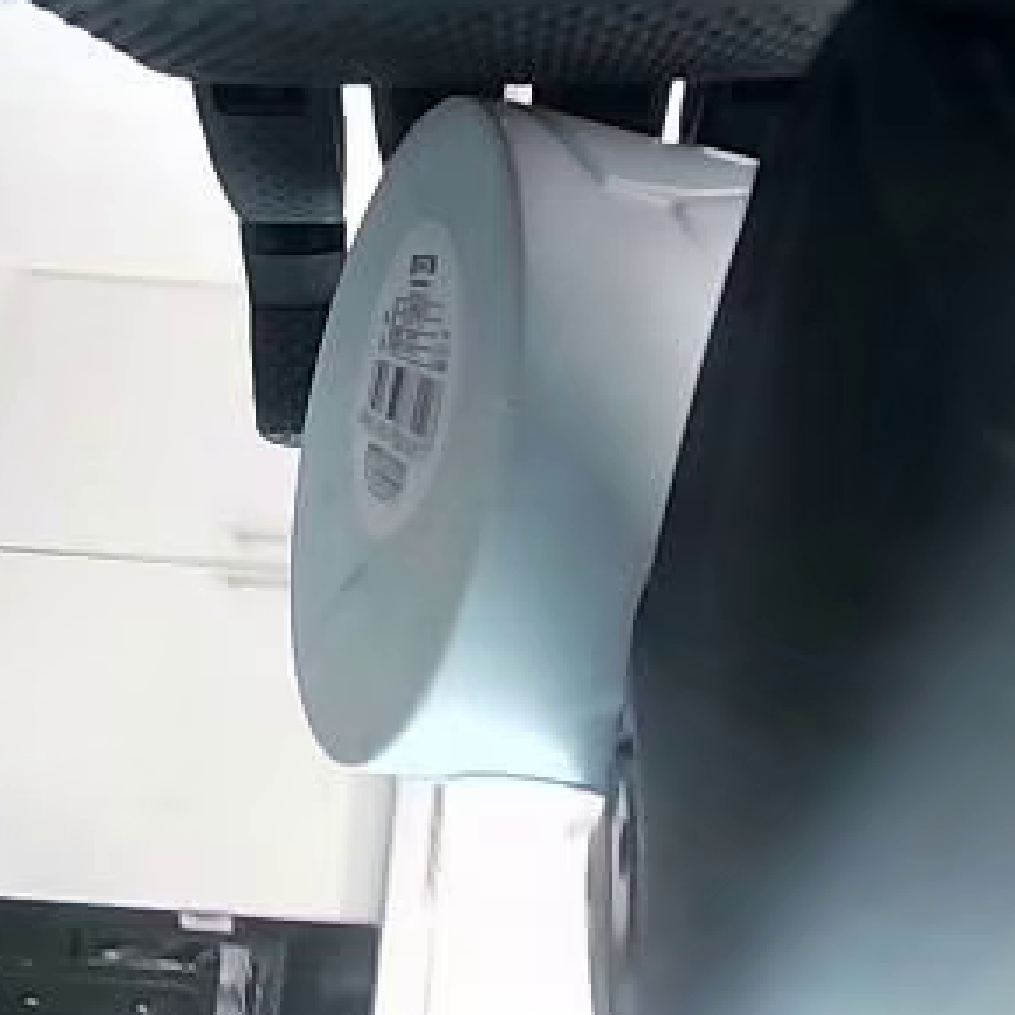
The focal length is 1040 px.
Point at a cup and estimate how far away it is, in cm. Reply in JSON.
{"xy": [495, 477], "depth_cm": 7.4}
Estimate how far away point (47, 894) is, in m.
1.26
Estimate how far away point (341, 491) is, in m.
0.10
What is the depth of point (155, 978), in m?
1.21
